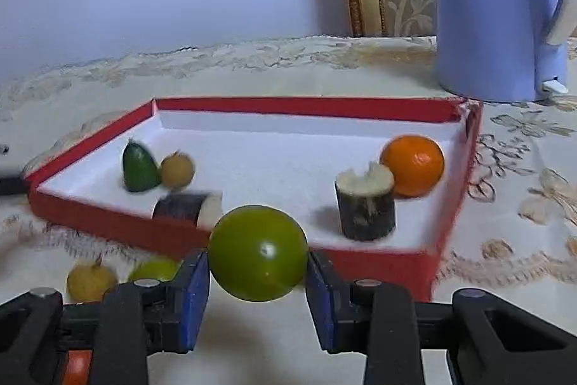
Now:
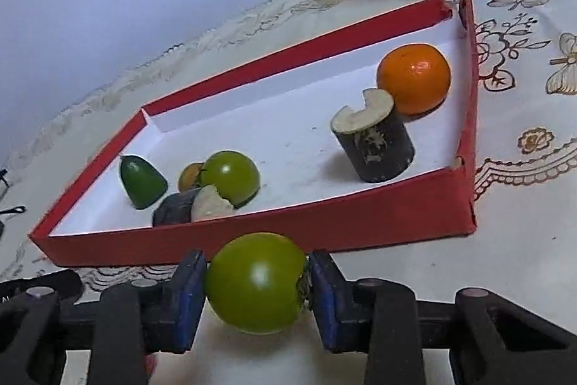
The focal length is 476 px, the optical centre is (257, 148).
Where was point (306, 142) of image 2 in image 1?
[299, 184]
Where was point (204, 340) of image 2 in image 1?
hidden
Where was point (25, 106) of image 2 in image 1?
[24, 49]
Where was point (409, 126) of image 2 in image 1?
[397, 203]
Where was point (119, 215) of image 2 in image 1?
[109, 192]
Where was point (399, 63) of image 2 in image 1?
[405, 148]
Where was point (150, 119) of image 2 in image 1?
[157, 112]
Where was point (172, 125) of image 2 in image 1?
[175, 124]
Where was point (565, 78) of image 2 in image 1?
[537, 207]
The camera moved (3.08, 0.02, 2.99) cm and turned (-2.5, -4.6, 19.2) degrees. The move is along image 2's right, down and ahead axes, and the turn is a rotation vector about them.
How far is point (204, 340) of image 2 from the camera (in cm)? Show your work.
Match in image 1: hidden, so can't triangulate
Depth by eye ≈ 20.4 cm
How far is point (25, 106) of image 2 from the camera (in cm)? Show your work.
Match in image 1: (24, 49)
Lens distortion: too large to triangulate
Depth by eye ≈ 123.1 cm
